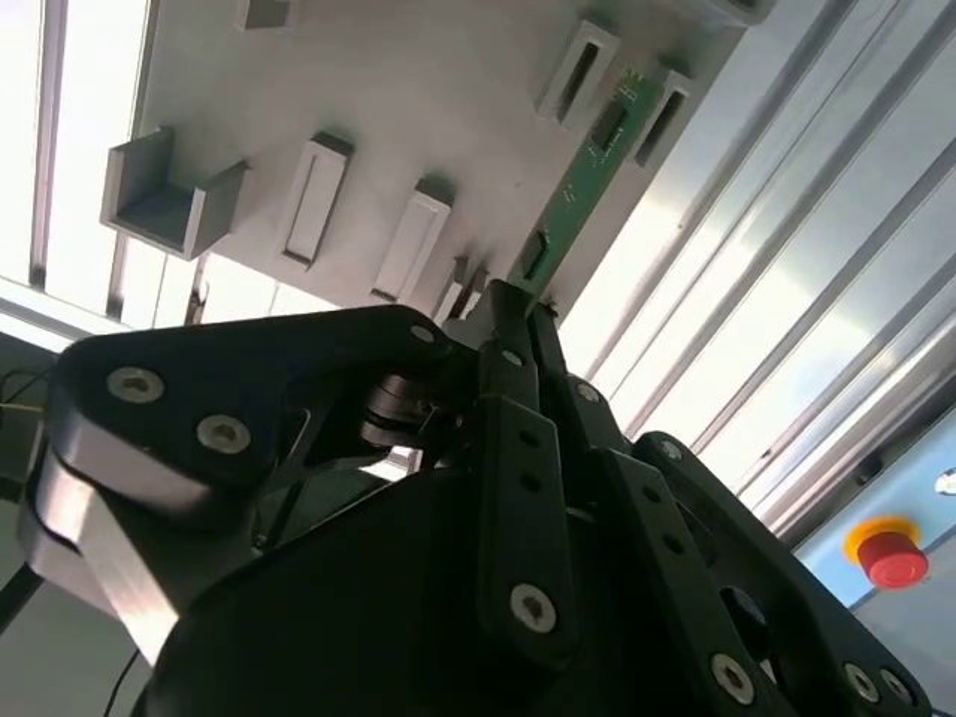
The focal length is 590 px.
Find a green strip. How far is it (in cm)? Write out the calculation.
Location: (616, 130)
Endpoints: (525, 288), (648, 78)
Apparent size = √((648 - 525)² + (288 - 78)²) = 243 px
Physical size ≈ 6.4 cm
Depth = focal length · physical size / apparent size = 590 · 6.4 / 243 = 15.5 cm
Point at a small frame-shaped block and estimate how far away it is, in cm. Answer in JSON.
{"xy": [171, 217], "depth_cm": 25.1}
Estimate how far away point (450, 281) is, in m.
0.265
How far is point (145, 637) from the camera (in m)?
0.069
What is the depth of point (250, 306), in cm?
30.3
